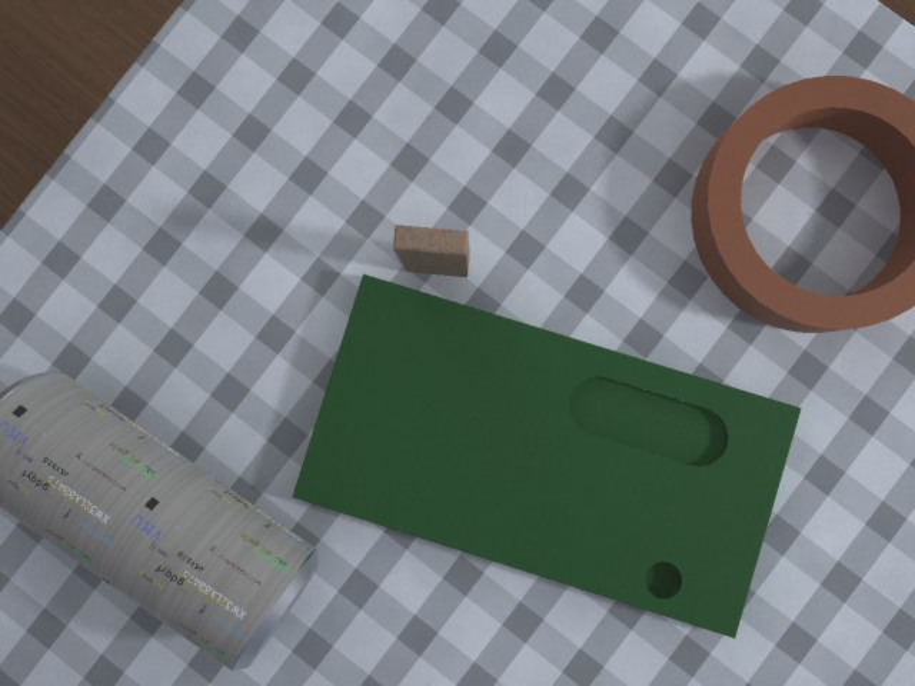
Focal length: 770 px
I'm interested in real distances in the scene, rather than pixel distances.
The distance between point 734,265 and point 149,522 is 24.2 cm.
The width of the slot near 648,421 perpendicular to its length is 2.4 cm.
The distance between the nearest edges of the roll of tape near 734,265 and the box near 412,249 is 9.6 cm.
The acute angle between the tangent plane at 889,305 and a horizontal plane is 0 deg.
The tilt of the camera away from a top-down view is 3 deg.
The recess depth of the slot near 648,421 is 0.4 cm.
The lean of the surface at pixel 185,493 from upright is 36 deg.
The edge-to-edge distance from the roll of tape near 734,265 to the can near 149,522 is 19.7 cm.
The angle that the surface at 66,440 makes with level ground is 33 deg.
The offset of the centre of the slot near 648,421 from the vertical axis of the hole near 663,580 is 6.4 cm.
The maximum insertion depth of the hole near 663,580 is 0.6 cm.
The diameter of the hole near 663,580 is 1.5 cm.
